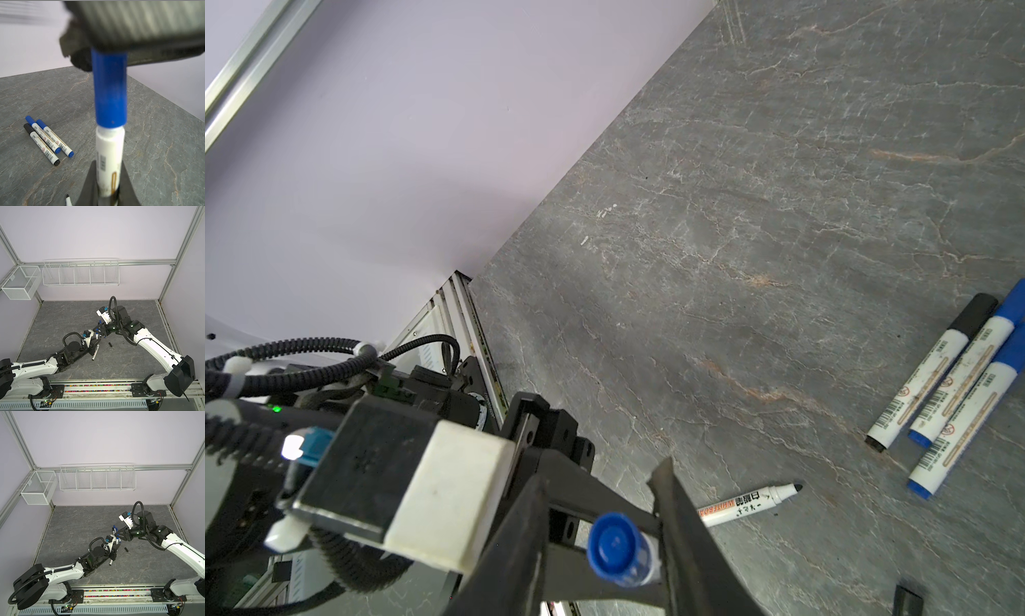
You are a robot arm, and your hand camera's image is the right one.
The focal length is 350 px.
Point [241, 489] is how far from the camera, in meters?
roughly 0.129 m
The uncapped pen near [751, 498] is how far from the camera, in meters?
roughly 0.294 m
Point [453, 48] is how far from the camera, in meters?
roughly 0.487 m
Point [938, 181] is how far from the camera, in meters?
roughly 0.323 m
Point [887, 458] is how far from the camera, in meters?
roughly 0.272 m
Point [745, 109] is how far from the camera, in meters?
roughly 0.472 m
